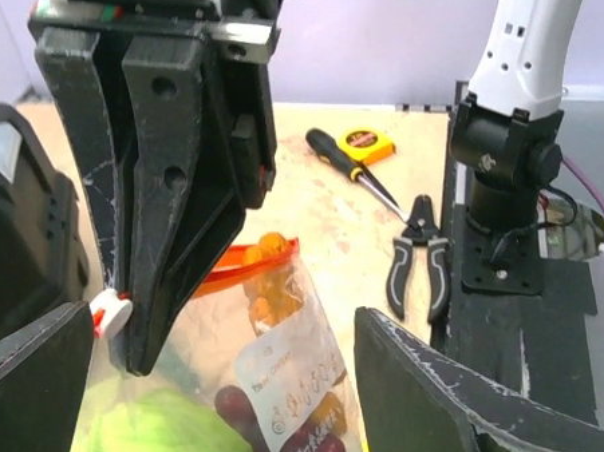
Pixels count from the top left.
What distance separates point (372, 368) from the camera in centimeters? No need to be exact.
13 centimeters from the camera.

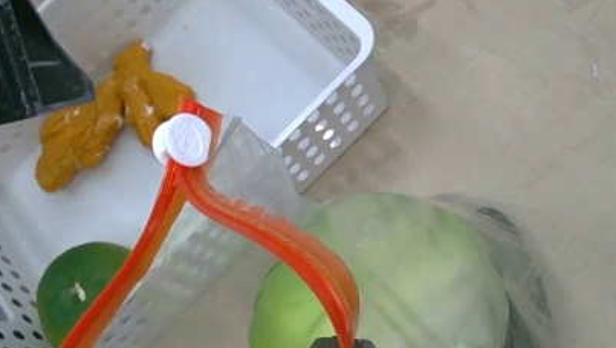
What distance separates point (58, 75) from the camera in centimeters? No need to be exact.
36 centimeters from the camera.

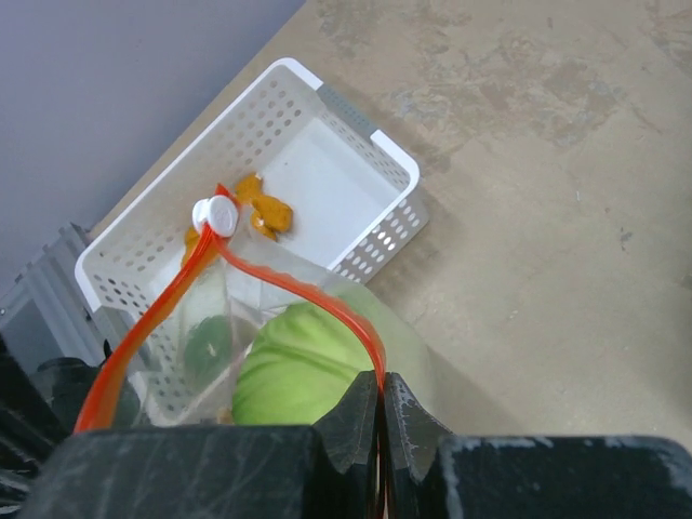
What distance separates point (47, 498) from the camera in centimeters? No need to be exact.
3 centimeters from the camera.

